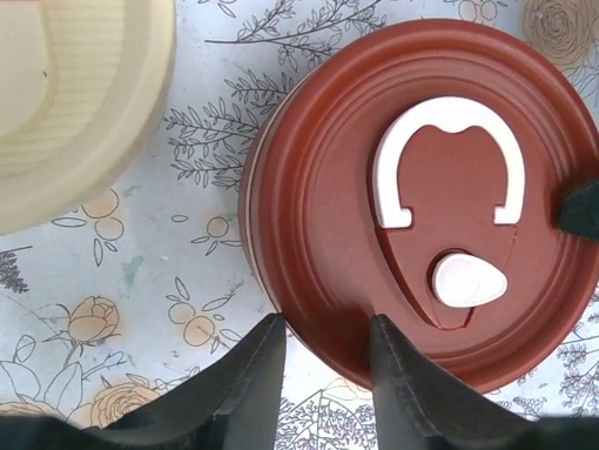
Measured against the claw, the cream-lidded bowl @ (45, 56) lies left.
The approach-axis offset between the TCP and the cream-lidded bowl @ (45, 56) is 3.0 centimeters.
